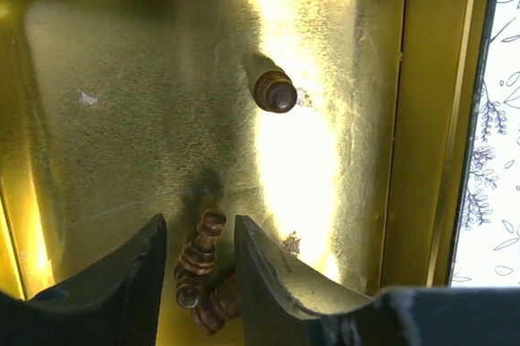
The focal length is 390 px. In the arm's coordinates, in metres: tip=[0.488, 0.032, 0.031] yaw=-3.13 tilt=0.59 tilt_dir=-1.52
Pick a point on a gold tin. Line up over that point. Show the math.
Gold tin: at (78, 119)
Spot straight below the gripper: (202, 213)
Error right in the image ≈ -0.051 m
Error up in the image ≈ 0.038 m
Image right, in the arm's axes = (cos(yaw), sin(yaw)) = (cos(-3.13), sin(-3.13)) = (-1.000, -0.012)
Image up, in the arm's axes = (-sin(yaw), cos(yaw)) = (0.012, -1.000)
Move = error right × image right + error up × image up = -0.051 × (-1.000, -0.012) + 0.038 × (0.012, -1.000) = (0.051, -0.037) m
Goal = tip + move = (0.488, 0.032) + (0.051, -0.037) = (0.539, -0.005) m
Distance to move = √(0.051² + (-0.037)²) = 0.063 m
Lined up before the move (within 0.02 m)? 0.063 ≥ 0.02, so no
